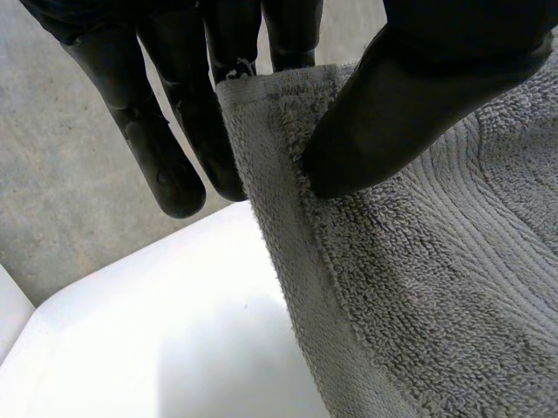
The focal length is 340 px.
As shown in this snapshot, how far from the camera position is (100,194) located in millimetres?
504

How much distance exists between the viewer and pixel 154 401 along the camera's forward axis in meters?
0.23

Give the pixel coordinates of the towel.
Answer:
[435,286]

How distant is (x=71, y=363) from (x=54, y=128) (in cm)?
32.2

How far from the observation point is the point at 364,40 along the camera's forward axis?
607mm

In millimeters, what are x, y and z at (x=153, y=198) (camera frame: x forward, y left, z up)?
(533, 196, 20)

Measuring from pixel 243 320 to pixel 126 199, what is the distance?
13.11 inches

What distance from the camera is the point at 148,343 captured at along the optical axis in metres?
0.29

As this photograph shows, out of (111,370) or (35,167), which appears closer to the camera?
(111,370)

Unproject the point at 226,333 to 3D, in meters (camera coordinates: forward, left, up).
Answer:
(0.270, 0.042, -0.096)

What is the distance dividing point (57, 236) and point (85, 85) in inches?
8.62

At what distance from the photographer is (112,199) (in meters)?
0.51

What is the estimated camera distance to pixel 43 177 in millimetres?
473

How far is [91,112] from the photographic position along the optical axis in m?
0.48

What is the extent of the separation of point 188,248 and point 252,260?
0.13m

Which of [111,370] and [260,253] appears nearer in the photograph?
[111,370]

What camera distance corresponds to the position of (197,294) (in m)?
0.34
